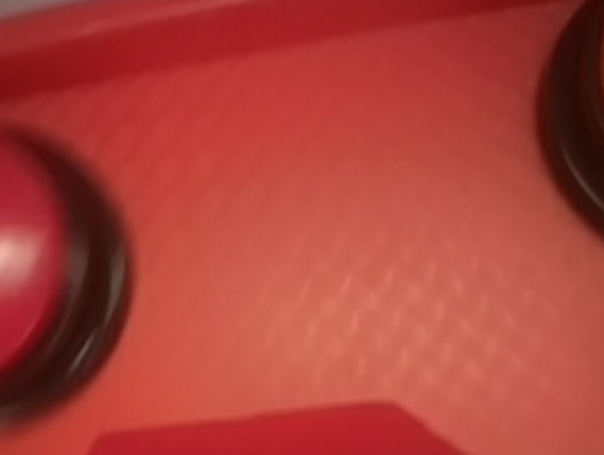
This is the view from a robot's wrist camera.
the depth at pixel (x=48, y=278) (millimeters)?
191 mm
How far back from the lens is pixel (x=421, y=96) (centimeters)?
21.9 cm
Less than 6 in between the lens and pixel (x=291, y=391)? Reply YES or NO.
NO
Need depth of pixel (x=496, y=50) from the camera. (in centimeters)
22.2 cm
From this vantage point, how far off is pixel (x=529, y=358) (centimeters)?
19.7 cm
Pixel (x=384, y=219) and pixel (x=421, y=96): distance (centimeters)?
3.9 cm
